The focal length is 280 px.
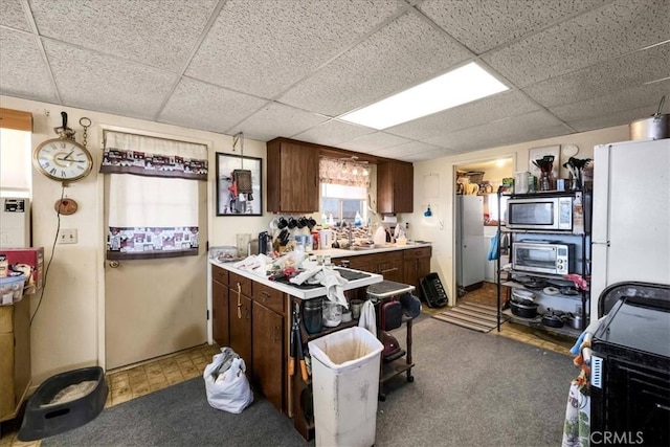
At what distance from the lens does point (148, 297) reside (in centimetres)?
264

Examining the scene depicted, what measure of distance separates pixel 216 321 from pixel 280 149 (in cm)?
195

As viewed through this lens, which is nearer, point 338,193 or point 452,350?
point 452,350

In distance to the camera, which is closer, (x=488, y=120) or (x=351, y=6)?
(x=351, y=6)

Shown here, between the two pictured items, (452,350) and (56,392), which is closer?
(56,392)

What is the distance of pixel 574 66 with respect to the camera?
166 centimetres

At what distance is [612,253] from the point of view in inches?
78.9

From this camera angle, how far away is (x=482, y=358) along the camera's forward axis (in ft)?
8.65

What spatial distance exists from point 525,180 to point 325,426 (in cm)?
320

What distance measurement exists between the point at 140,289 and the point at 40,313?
65 cm

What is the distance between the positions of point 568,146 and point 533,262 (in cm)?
134

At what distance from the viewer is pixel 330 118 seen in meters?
2.55

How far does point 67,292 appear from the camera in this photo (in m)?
2.27

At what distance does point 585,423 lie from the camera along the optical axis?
1048 millimetres

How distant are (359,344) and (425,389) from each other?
2.79ft

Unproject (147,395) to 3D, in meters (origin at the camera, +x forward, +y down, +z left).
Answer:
(2.13, 1.30, 1.43)

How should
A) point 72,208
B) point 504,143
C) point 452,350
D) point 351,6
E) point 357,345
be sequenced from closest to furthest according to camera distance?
point 351,6 → point 357,345 → point 72,208 → point 452,350 → point 504,143

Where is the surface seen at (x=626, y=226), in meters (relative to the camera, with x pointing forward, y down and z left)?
(1.95, 0.02, -2.02)

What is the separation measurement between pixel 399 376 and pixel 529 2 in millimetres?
2526

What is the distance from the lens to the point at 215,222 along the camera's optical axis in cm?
299

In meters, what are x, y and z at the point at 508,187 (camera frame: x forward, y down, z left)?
(3.44, -0.44, -2.12)

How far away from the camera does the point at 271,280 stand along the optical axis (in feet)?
6.19

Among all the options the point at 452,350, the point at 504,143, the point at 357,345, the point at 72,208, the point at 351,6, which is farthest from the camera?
the point at 504,143
